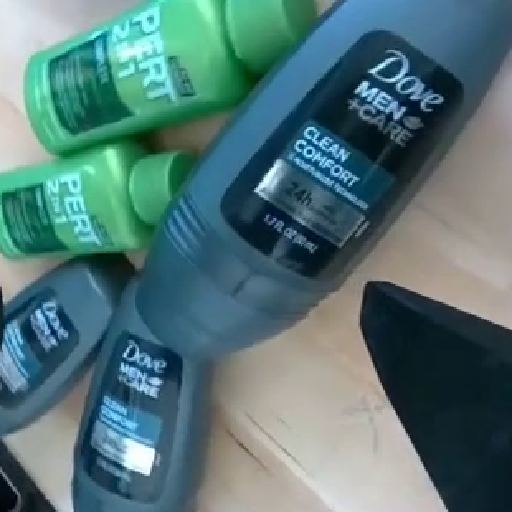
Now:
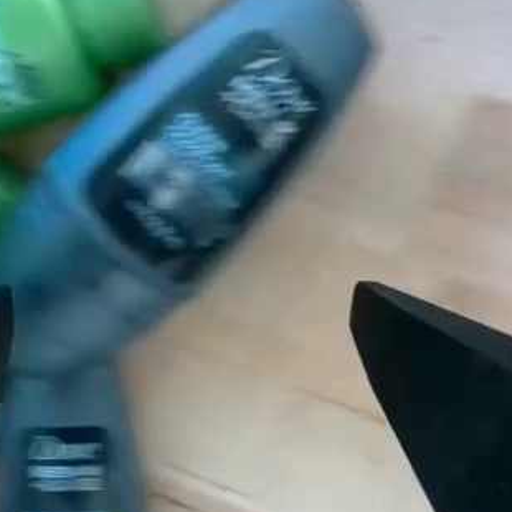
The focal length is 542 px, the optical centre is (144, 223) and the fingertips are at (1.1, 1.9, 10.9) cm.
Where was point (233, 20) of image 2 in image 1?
[353, 20]
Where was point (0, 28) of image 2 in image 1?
[166, 35]
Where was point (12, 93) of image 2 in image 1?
[171, 91]
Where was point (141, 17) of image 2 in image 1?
[282, 24]
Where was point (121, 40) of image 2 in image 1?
[260, 43]
